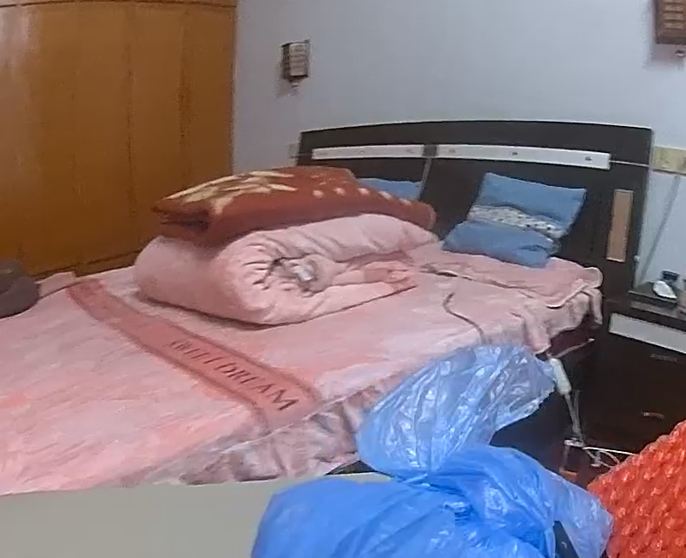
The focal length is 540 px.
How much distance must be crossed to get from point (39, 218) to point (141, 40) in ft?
4.16

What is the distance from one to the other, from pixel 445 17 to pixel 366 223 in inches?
53.91

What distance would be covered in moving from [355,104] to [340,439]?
2.11 metres

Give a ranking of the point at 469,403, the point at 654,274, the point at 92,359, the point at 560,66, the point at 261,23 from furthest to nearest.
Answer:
the point at 261,23 > the point at 560,66 > the point at 654,274 > the point at 92,359 > the point at 469,403

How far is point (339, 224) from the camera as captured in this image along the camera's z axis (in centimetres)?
138.4

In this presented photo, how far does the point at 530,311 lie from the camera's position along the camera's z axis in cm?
141.3

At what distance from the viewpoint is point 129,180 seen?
3226 millimetres

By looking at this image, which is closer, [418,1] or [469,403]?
[469,403]

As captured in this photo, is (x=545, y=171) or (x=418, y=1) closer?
(x=545, y=171)

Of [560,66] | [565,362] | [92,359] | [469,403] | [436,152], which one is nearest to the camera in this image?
[469,403]

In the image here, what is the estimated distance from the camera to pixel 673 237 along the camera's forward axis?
1583mm

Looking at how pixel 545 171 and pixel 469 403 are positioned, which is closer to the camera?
pixel 469 403

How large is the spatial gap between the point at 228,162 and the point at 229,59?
757 millimetres

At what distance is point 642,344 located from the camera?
1366 millimetres

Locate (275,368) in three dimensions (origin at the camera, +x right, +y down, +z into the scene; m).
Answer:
(-0.134, 0.172, 1.034)

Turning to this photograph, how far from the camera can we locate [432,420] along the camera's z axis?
0.13 metres

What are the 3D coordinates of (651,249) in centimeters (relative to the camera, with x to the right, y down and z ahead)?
(106.5, -15.0, 164.8)

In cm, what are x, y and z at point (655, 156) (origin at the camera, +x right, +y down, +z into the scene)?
(105.4, -48.5, 160.5)

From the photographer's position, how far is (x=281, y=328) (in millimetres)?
1243

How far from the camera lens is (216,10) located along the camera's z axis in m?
3.34

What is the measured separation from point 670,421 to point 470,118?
4.805ft

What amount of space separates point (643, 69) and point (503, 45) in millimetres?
615

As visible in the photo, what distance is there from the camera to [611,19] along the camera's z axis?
1.65m
